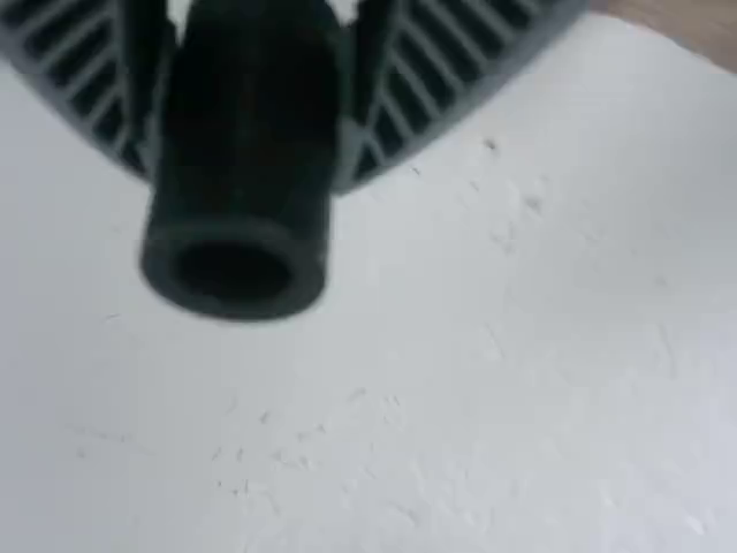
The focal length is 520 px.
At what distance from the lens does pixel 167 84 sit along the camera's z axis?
0.062 metres

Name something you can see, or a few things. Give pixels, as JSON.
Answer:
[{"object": "black sleeve", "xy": [236, 196]}]
